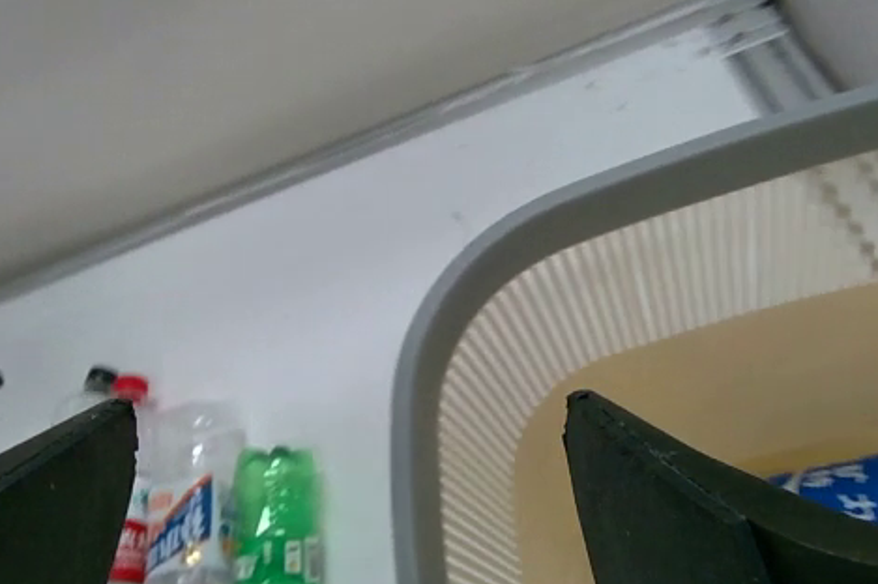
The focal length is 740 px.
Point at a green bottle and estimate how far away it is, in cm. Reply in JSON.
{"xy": [279, 547], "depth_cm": 52.0}
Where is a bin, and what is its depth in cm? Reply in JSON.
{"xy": [835, 195], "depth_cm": 25.6}
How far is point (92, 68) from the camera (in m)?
0.70
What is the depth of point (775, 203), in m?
0.26
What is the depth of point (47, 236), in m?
0.88
